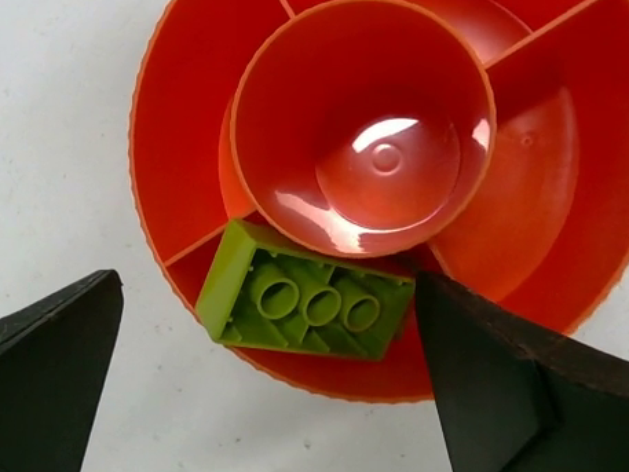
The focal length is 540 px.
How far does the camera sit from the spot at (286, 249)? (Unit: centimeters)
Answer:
about 14.5 cm
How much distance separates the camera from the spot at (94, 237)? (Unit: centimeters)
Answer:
about 27.5 cm
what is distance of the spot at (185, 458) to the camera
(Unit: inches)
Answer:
about 10.7 in
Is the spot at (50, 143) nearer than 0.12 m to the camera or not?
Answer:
no
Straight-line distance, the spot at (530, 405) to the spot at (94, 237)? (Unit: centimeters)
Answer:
about 24.5 cm
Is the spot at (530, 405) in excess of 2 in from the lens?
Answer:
yes
